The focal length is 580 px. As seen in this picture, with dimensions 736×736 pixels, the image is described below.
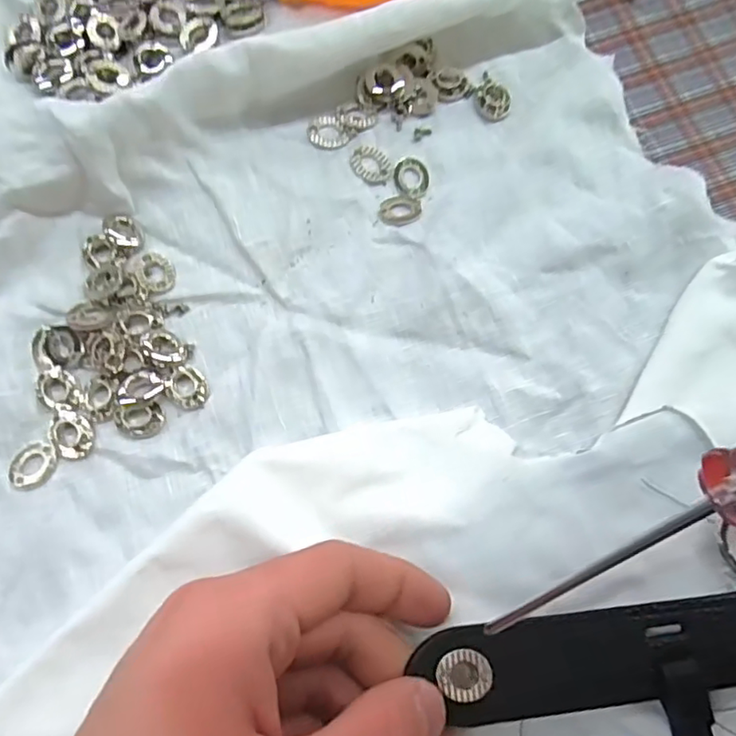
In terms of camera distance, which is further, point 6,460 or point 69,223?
point 69,223

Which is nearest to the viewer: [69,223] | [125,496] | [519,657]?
[519,657]

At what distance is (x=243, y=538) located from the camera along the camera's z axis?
0.185 meters

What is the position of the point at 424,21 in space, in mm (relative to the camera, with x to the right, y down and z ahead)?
(21, -131, 221)

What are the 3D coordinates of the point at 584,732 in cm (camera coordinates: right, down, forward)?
(6.8, 11.4, 18.1)

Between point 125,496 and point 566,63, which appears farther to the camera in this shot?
point 566,63

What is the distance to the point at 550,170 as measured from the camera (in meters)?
0.231

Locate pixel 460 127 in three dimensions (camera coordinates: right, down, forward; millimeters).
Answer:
(38, -100, 241)

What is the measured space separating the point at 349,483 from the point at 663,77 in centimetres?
21.6

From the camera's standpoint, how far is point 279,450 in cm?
19.3

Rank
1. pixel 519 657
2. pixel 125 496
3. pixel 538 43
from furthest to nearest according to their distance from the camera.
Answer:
pixel 538 43 > pixel 125 496 > pixel 519 657

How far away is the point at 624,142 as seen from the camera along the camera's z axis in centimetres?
23.8

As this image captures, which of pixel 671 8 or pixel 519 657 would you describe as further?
pixel 671 8

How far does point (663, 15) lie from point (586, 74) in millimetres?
55

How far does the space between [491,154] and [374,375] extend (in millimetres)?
103

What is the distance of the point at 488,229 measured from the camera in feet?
0.742

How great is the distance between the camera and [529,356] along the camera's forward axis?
8.49 inches

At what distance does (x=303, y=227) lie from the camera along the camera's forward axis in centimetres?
22.5

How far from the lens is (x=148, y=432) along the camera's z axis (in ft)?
0.679

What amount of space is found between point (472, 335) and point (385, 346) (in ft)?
0.108

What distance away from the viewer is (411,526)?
0.642 ft

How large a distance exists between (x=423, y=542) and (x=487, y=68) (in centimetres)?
19.5

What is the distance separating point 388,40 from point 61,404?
0.593ft
